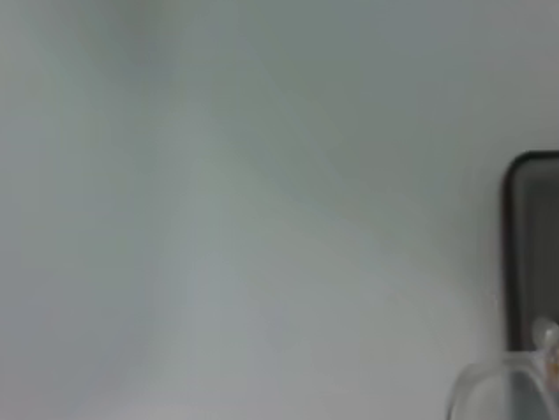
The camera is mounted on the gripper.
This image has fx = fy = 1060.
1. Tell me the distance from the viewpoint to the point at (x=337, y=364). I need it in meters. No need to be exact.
0.31
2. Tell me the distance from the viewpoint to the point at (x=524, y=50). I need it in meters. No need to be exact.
0.33
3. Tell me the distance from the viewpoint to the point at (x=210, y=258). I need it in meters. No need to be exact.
0.32
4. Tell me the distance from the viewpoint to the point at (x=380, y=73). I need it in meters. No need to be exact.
0.33
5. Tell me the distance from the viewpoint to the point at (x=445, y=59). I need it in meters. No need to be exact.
0.33
